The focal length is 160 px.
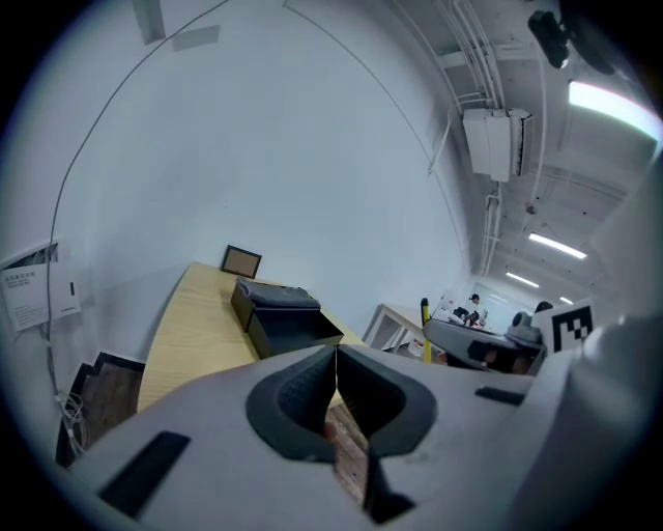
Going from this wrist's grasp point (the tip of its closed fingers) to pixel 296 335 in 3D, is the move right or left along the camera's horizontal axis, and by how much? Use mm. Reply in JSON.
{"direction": "left", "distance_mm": 112}

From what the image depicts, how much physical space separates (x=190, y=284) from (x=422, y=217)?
1.65m

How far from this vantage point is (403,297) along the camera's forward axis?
1.61 m

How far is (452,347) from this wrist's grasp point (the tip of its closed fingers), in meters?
0.12

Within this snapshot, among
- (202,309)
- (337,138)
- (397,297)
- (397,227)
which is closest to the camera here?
(202,309)

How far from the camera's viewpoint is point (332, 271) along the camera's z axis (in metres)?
0.92

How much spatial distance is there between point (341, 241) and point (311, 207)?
26.2cm

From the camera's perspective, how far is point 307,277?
2.744ft

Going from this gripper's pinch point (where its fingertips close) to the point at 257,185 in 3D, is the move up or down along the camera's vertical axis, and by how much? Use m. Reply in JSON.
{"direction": "up", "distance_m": 0.380}

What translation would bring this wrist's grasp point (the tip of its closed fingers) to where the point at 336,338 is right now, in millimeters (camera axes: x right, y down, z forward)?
(0, 149, 300)

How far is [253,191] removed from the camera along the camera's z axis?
21.83 inches

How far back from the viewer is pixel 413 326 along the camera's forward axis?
3.734 feet

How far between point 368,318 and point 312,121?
1427 millimetres

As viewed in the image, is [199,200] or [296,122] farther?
[296,122]

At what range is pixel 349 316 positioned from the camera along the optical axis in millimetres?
1168

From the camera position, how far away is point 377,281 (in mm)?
1218

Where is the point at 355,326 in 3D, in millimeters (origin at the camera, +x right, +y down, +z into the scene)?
(191, 509, 1261)

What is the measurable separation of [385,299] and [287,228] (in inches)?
43.31

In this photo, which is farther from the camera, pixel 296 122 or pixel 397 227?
pixel 397 227

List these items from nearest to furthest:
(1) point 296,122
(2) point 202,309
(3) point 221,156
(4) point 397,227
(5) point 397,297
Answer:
(2) point 202,309 < (3) point 221,156 < (1) point 296,122 < (4) point 397,227 < (5) point 397,297

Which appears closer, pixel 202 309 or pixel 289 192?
pixel 202 309

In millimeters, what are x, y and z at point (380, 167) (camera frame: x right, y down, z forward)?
(297, -617, 864)

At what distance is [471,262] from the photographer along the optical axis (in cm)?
374.4

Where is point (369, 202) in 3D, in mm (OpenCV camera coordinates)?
(221, -387, 906)

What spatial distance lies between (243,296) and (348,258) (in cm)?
69.7

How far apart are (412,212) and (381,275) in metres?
0.60

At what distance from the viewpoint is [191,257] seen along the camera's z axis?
0.49 meters
